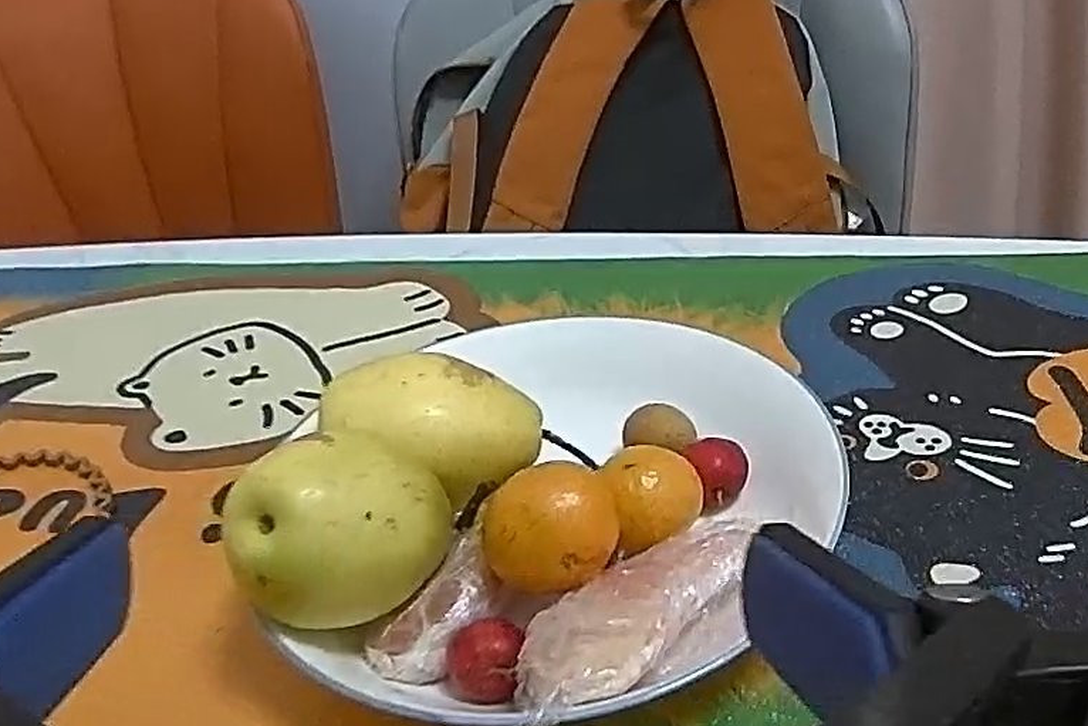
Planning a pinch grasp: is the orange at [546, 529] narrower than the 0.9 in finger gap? no
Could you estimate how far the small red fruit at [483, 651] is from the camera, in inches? Roughly 12.0 in.
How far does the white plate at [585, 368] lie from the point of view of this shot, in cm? 42.7 cm from the camera.
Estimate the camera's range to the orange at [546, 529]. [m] That's 0.315 m.
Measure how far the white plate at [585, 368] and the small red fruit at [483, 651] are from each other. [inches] Roughly 5.9 in in a straight line.
